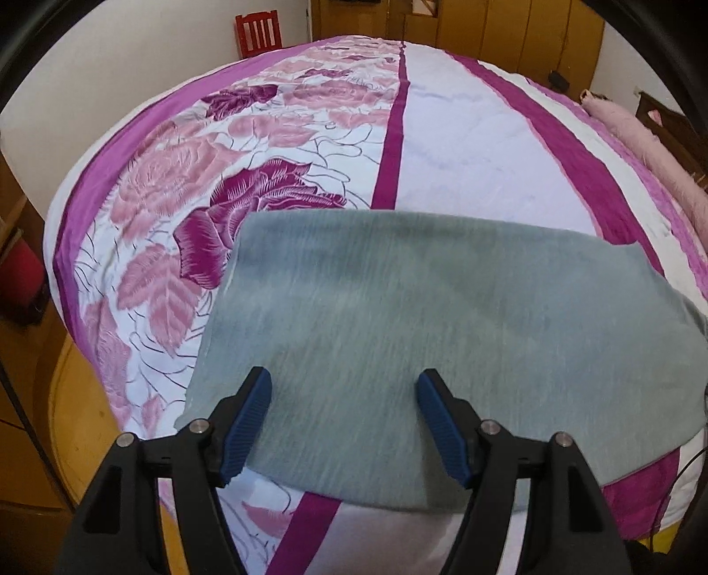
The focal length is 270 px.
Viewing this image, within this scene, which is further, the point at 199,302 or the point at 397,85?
the point at 397,85

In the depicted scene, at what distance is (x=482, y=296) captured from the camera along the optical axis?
0.138m

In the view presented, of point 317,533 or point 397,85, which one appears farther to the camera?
point 397,85

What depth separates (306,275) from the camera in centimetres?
14.7

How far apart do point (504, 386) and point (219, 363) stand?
146 millimetres

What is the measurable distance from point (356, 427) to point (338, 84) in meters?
0.397

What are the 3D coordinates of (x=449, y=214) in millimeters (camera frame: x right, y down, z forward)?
(72, -59, 165)

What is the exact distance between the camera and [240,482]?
9.9 cm

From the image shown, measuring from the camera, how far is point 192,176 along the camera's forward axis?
18.5cm

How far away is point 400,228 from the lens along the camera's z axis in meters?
0.155

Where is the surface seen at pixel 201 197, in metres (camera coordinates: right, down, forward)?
(-0.107, -0.081, 0.177)

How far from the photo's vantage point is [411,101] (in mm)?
268

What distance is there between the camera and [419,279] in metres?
0.143

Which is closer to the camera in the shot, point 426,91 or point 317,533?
point 317,533

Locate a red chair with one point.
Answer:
[259, 32]

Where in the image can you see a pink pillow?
(646, 146)

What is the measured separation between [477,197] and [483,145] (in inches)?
4.03

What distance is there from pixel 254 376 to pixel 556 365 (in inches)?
6.11

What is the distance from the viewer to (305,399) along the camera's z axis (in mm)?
116
